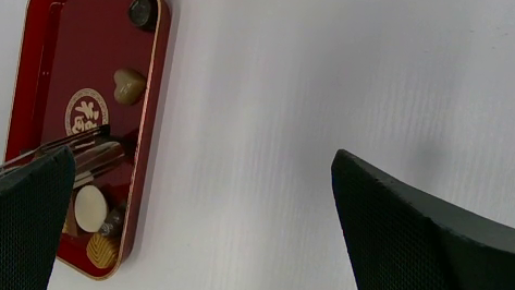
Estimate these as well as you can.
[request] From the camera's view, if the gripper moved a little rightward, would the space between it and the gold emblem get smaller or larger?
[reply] larger
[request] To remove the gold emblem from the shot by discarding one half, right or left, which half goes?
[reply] left
